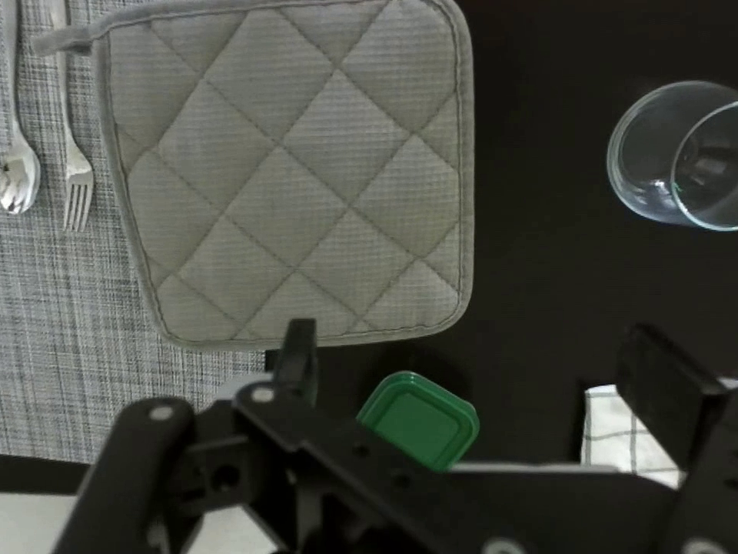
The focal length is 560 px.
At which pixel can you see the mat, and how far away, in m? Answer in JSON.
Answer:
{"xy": [293, 178], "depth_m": 0.322}

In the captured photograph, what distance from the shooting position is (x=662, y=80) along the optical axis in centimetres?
39.2

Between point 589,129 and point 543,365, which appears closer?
point 589,129

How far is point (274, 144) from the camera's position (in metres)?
0.316

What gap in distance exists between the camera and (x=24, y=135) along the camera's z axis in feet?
1.433

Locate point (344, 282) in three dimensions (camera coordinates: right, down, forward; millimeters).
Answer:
(-15, 3, 343)

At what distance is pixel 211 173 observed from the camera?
32.0 cm

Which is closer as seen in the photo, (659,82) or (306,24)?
(306,24)

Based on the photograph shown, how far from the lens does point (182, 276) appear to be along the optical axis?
0.341 m

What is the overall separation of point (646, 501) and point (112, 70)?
1.040 feet

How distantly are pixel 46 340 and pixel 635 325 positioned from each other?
0.502 metres

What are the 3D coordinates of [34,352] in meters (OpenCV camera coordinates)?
(-0.302, 0.068, 0.504)

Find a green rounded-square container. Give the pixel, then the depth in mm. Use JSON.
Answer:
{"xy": [418, 419], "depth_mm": 461}

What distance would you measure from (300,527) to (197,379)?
0.428m

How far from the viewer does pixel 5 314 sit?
1.619 ft

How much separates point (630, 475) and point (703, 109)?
0.298 metres

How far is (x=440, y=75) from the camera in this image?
0.307 m

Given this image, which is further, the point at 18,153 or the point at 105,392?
the point at 105,392

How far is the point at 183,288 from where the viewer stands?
34.4cm
